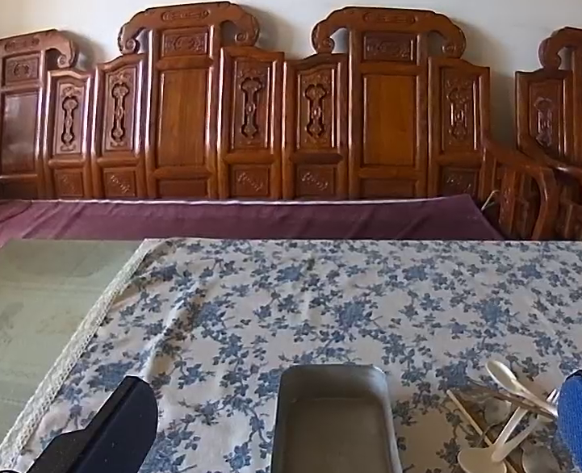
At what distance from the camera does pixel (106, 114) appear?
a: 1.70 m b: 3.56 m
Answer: a
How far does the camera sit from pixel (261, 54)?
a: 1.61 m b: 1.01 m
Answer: a
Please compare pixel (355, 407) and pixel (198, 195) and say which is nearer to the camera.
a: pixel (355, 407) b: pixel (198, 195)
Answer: a
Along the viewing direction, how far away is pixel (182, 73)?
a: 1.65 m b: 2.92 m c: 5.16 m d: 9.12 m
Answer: a
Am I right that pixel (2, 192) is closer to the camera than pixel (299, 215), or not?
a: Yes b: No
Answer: b
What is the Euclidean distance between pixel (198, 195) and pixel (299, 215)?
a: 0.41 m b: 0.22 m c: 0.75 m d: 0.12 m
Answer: a
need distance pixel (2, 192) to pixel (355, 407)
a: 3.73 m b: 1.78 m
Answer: b
